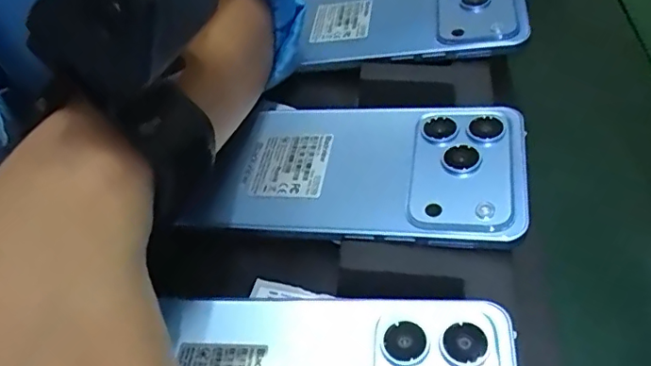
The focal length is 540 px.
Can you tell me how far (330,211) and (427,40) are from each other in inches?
4.93

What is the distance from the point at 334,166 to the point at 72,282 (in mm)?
142

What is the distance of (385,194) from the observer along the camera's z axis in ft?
0.771

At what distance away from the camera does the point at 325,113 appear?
279 millimetres

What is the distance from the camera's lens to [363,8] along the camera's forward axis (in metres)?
0.333

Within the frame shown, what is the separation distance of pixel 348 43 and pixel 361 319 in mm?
178

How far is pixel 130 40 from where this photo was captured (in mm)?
142

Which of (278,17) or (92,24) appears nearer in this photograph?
(92,24)

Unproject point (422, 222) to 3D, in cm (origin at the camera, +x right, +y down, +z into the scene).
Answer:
(4.0, 1.6, 22.3)

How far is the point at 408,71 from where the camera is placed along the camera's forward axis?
0.299 metres

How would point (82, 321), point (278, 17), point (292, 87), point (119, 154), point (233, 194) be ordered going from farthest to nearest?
point (292, 87) > point (278, 17) > point (233, 194) > point (119, 154) > point (82, 321)

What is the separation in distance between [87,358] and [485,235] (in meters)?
0.149

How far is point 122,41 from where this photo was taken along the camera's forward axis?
14.2 centimetres

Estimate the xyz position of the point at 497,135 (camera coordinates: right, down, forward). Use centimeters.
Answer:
(7.7, -2.1, 24.3)

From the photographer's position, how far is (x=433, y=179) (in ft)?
0.771

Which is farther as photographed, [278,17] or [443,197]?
[278,17]

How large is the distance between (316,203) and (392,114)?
6.1 centimetres

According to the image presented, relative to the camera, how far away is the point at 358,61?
0.997 ft

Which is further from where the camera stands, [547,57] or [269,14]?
[547,57]

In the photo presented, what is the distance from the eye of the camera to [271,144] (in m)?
0.270

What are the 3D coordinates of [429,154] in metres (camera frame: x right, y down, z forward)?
(0.047, -0.013, 0.246)

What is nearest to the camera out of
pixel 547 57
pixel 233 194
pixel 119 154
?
pixel 119 154

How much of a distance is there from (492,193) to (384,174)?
0.047 meters
